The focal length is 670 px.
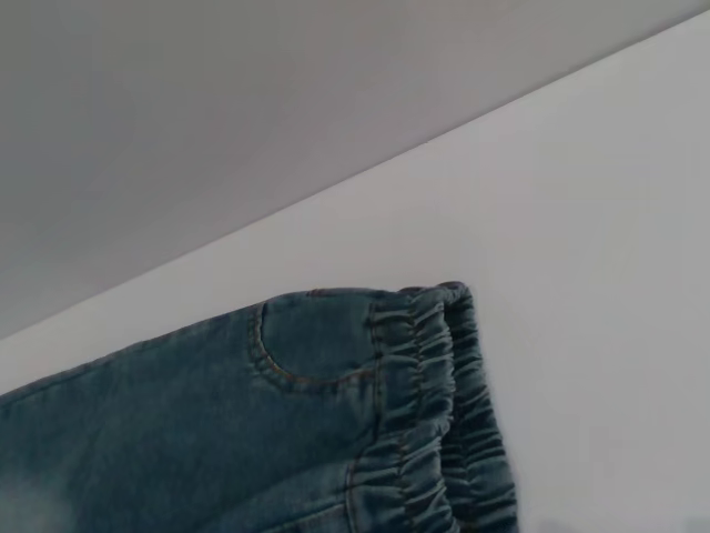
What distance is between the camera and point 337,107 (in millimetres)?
448

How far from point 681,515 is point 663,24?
31.4 cm

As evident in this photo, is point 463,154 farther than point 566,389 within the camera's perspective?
Yes

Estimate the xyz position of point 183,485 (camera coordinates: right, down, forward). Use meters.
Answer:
(-0.113, 0.137, 0.428)

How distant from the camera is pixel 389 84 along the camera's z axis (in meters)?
0.440

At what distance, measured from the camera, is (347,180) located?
1.734ft

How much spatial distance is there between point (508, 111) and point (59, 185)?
31.8cm

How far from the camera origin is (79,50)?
373 millimetres

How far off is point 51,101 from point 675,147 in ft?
1.218

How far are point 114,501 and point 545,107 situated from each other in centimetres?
39.7

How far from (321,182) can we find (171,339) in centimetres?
16.5

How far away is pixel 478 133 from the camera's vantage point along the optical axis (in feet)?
1.606

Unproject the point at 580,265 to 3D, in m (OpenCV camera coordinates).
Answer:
(0.127, -0.002, 0.392)

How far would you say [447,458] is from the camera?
35.4 centimetres

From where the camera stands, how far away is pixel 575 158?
43.8 centimetres

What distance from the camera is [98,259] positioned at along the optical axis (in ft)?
1.797

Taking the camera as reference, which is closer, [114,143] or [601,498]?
[601,498]

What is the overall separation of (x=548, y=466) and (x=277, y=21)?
0.915ft

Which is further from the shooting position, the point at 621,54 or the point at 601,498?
the point at 621,54

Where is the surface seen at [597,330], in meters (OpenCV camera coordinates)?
(0.126, 0.033, 0.364)

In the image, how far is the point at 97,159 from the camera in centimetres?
44.7
